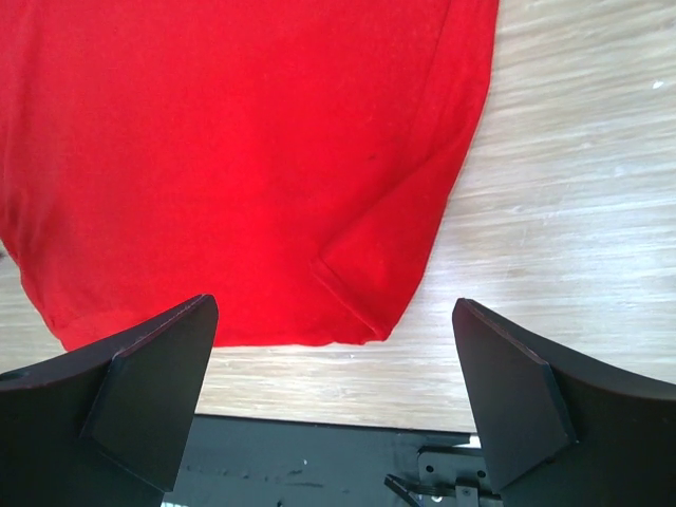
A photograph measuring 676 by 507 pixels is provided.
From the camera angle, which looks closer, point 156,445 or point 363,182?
point 156,445

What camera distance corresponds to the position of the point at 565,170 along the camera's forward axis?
280 millimetres

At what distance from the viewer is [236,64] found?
35.7cm

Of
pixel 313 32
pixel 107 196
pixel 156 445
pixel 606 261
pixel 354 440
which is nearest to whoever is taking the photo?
pixel 156 445

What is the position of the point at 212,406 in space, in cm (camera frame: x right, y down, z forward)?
(-12.9, 15.6, 41.9)

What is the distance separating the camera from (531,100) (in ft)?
0.923

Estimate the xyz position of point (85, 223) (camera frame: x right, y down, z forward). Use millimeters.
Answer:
(-278, -32, 448)

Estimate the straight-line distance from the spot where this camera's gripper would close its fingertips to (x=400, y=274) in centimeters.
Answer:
18.7

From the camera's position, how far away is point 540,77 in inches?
10.94

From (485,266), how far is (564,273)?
0.053 m

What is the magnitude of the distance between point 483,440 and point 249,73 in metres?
0.335

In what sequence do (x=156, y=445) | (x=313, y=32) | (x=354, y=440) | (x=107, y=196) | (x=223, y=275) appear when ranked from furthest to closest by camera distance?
1. (x=107, y=196)
2. (x=223, y=275)
3. (x=354, y=440)
4. (x=313, y=32)
5. (x=156, y=445)

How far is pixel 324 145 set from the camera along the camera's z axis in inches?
13.31

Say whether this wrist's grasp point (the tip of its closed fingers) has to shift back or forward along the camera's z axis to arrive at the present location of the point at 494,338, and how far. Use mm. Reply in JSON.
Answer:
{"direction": "back", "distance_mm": 40}

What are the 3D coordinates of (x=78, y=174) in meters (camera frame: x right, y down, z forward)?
(-0.281, -0.084, 0.442)

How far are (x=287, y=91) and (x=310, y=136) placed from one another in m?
0.043

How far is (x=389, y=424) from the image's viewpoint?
0.352 metres

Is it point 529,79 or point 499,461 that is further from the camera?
point 529,79

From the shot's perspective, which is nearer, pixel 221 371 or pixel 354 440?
pixel 354 440

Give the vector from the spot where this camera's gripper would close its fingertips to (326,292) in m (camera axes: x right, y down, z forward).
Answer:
(-0.008, 0.015, 0.206)

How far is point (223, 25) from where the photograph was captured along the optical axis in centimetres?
35.6

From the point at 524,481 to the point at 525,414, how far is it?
0.050 feet

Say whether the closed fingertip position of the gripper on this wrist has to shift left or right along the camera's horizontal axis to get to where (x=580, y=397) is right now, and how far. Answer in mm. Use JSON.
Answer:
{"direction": "right", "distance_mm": 45}

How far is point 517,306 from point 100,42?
17.97 inches

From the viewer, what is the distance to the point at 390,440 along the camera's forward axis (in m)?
0.352

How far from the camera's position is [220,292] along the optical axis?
0.394 meters

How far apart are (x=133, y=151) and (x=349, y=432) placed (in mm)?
340
